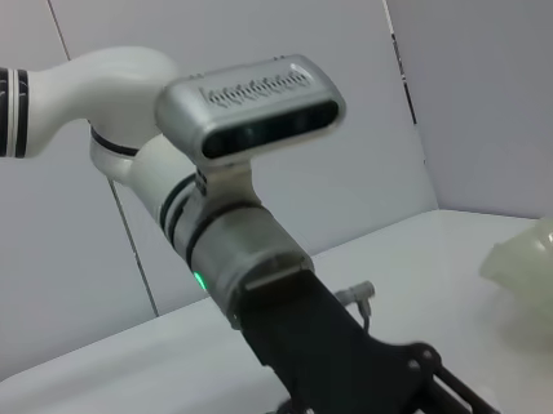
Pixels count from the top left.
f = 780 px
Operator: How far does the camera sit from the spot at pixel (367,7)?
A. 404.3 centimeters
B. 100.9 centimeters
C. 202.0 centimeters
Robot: B
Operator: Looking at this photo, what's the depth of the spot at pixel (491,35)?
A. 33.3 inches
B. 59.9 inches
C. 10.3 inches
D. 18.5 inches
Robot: A
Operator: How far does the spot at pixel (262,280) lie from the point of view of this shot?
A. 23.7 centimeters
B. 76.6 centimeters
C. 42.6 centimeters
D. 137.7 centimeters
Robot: C
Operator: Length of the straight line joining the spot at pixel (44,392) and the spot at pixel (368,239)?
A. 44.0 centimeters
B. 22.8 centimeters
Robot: A
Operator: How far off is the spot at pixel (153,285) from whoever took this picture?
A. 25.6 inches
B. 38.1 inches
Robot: B
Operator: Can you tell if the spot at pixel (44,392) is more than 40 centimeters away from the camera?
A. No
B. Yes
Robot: B
